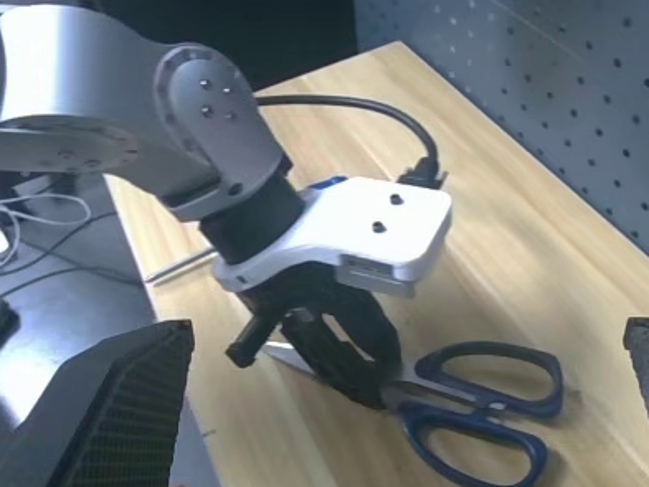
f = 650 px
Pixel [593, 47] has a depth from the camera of 14.8 inches.
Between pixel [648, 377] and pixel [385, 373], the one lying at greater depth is pixel [385, 373].
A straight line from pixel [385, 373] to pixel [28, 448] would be 11.5 inches long.
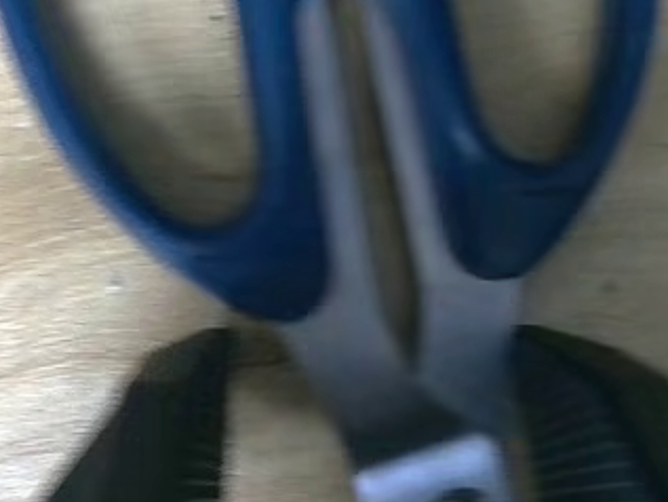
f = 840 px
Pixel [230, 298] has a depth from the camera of 4.1 inches.
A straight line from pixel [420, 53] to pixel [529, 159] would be 0.7 inches long.
